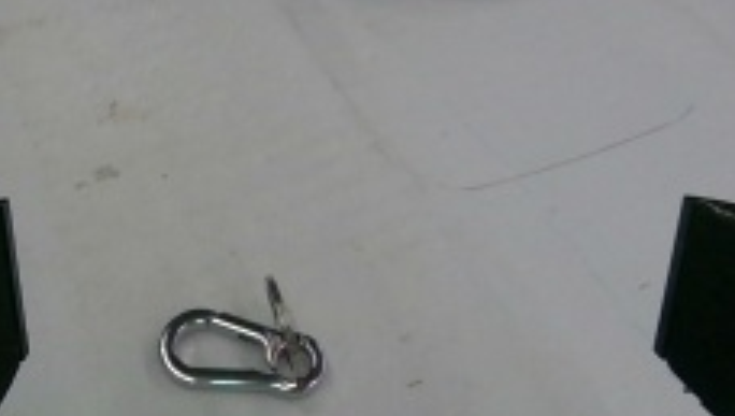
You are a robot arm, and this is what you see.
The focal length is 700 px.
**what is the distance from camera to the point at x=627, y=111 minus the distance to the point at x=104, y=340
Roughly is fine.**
~10 centimetres.

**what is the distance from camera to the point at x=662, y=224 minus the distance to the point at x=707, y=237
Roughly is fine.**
~17 centimetres.

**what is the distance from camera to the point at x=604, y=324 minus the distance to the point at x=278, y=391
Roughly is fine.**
~3 centimetres.

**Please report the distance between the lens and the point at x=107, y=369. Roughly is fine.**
~19 centimetres.

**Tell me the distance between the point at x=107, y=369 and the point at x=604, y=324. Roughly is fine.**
~15 centimetres.

